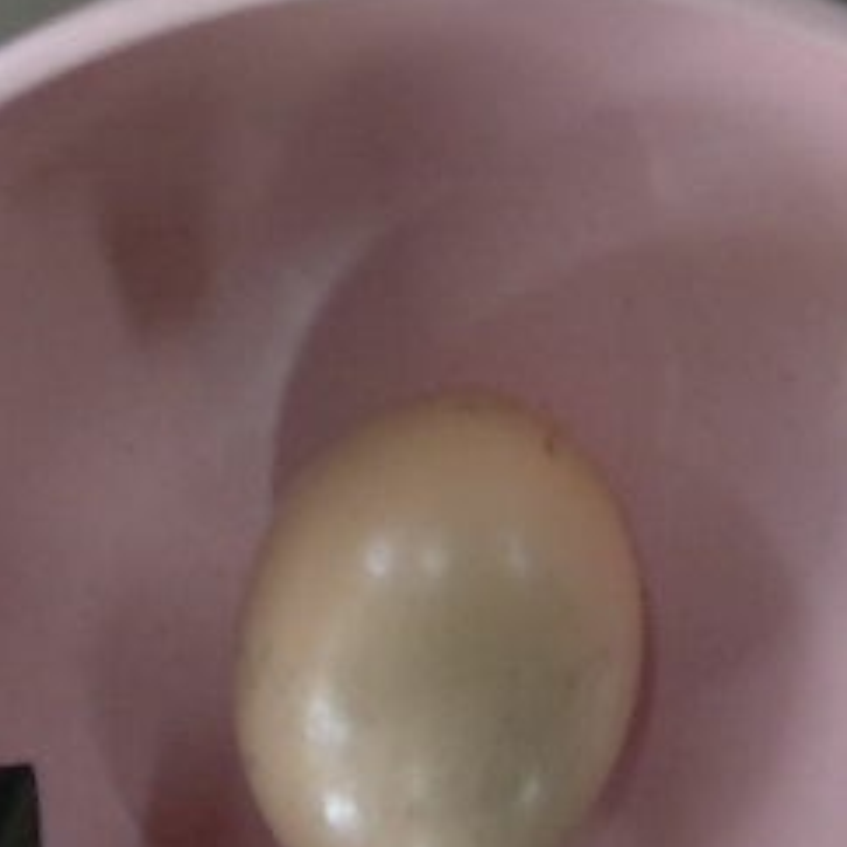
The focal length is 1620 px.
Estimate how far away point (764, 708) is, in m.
0.180
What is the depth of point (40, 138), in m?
0.144
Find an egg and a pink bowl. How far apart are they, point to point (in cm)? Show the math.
Egg: pixel (435, 652), depth ≈ 16.1 cm
Pink bowl: pixel (841, 351), depth ≈ 17.0 cm
Offset across the image ≈ 5.2 cm
Depth offset = 17.0 - 16.1 = 0.9 cm
Total distance = √(offset across the image² + depth offset²) = √(5.2² + 0.9²) = 5.3 cm
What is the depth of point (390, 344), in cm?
17.5
